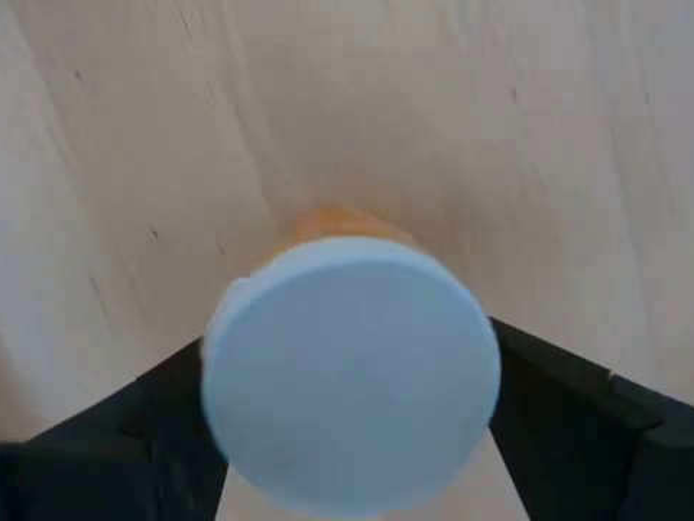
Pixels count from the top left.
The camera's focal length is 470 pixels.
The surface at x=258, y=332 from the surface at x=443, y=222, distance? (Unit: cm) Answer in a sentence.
The surface at x=258, y=332 and the surface at x=443, y=222 are 7.7 cm apart.

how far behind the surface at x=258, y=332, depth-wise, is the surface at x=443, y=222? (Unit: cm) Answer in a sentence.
Subtracting the depth of the surface at x=258, y=332 from that of the surface at x=443, y=222 gives 6.3 cm.

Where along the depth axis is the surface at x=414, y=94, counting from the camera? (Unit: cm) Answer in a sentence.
The surface at x=414, y=94 appears at a camera distance of 12.3 cm.

